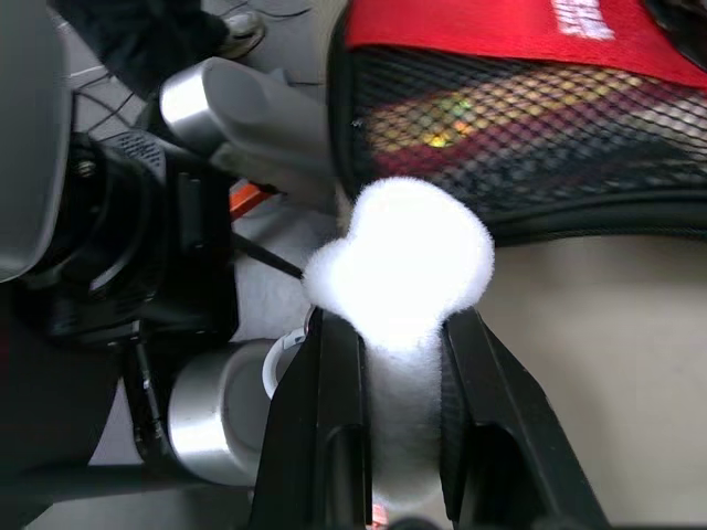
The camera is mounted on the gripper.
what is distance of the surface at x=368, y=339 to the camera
73 millimeters

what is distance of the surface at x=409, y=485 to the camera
76 millimeters

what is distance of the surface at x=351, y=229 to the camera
86 millimeters

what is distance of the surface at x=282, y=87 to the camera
394 millimeters

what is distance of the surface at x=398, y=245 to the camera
78 millimeters

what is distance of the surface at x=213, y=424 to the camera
270 millimeters

